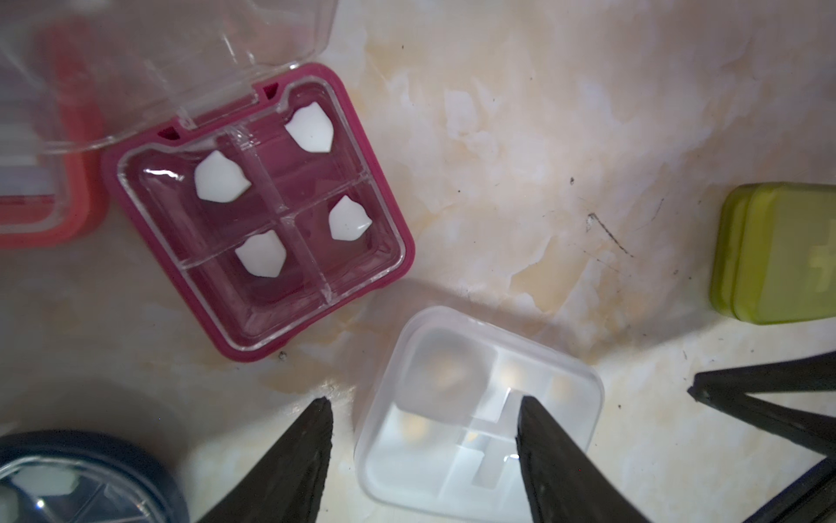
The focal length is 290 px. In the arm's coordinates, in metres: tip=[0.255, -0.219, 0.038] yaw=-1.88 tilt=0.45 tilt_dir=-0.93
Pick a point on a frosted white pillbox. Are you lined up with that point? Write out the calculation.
Frosted white pillbox: at (475, 407)
Spot straight below the gripper: (413, 404)
Error right in the picture ≈ 0.024 m
Error up in the picture ≈ -0.005 m
Picture right, in the arm's axes = (cos(yaw), sin(yaw)) = (cos(-1.88), sin(-1.88)) = (-0.304, -0.953)
Picture up, in the arm's axes = (-sin(yaw), cos(yaw)) = (0.953, -0.304)
Move = error right × picture right + error up × picture up = 0.024 × (-0.304, -0.953) + (-0.005) × (0.953, -0.304) = (-0.012, -0.021) m
Target = tip + move = (0.255, -0.219) + (-0.012, -0.021) = (0.243, -0.240) m
Distance to move = √((-0.012)² + (-0.021)²) = 0.024 m
Lined up (within 0.02 m)? 0.024 ≥ 0.02, so no
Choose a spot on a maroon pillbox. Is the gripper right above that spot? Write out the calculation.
Maroon pillbox: at (262, 213)
Spot straight below the gripper: (413, 404)
Error right in the picture ≈ -0.046 m
Error up in the picture ≈ 0.063 m
Picture right, in the arm's axes = (cos(yaw), sin(yaw)) = (cos(-1.88), sin(-1.88)) = (-0.304, -0.953)
Picture up, in the arm's axes = (-sin(yaw), cos(yaw)) = (0.953, -0.304)
Move = error right × picture right + error up × picture up = -0.046 × (-0.304, -0.953) + 0.063 × (0.953, -0.304) = (0.074, 0.025) m
Target = tip + move = (0.255, -0.219) + (0.074, 0.025) = (0.329, -0.194) m
Distance to move = √(0.074² + 0.025²) = 0.078 m
Lined up (within 0.02 m)? 0.078 ≥ 0.02, so no
